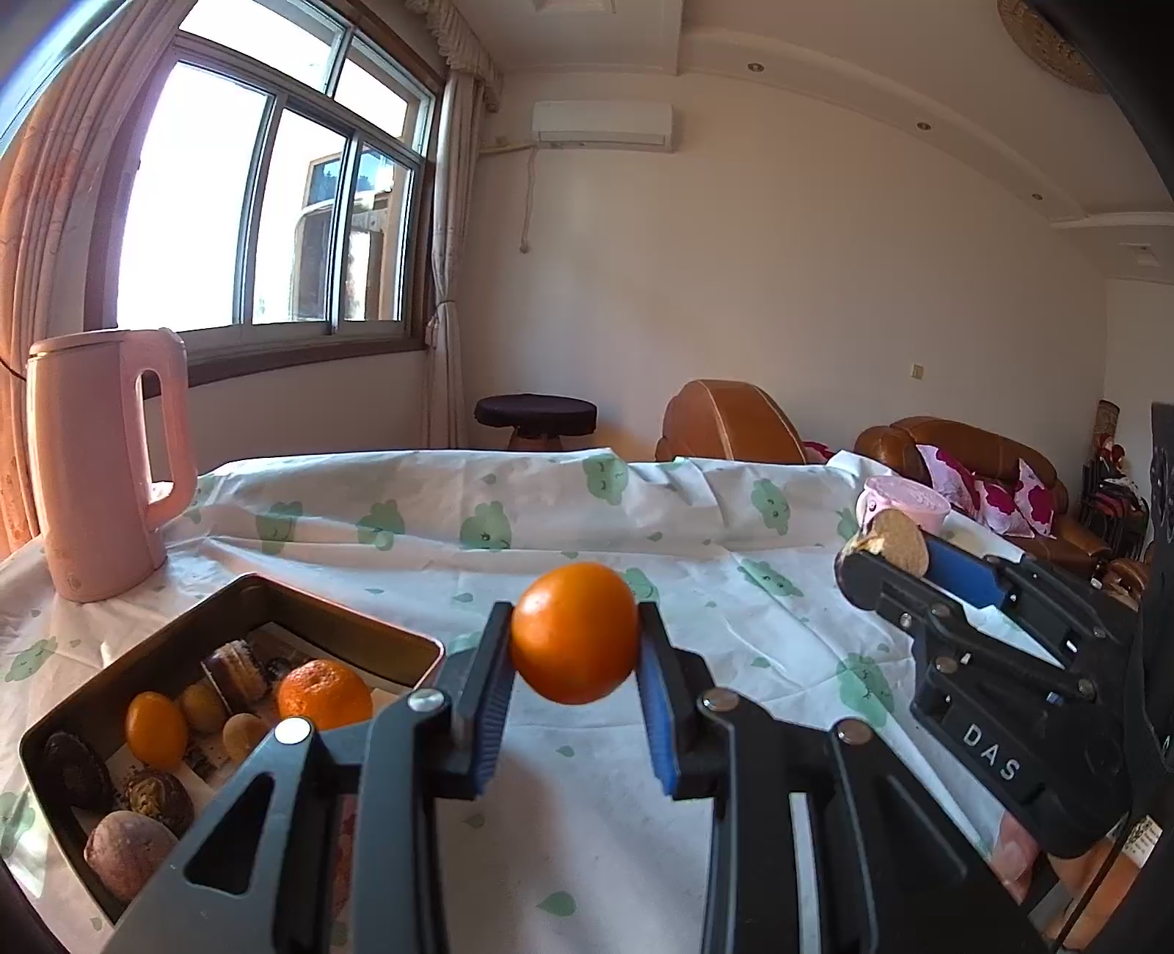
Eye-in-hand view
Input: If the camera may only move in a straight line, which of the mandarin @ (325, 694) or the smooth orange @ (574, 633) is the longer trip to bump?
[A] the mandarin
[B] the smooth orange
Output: [A] the mandarin
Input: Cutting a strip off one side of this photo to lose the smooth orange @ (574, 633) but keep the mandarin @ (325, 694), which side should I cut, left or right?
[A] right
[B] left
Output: [A] right
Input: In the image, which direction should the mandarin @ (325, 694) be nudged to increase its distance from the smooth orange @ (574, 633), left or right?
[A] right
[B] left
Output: [B] left
